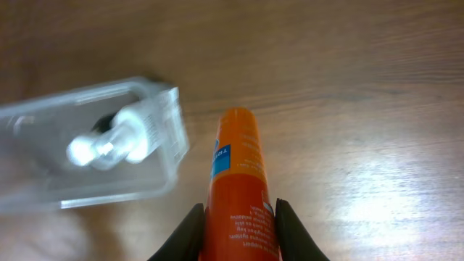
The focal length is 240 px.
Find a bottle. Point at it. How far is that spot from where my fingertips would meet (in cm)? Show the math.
Where the fingertips would meet: at (229, 216), depth: about 9.5 cm
Bottle: at (129, 141), depth: about 24.4 cm
Forward = object depth - fingertip depth = 24.4 - 9.5 = 14.9 cm
Right of the fingertips: about -10.4 cm
Down from the fingertips: about -2.2 cm
Straight-line distance = sqrt(forward^2 + right^2 + down^2) = sqrt(14.9^2 + (-10.4)^2 + (-2.2)^2) = 18.3 cm
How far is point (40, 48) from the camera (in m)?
0.348
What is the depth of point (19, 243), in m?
0.469
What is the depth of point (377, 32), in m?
0.288
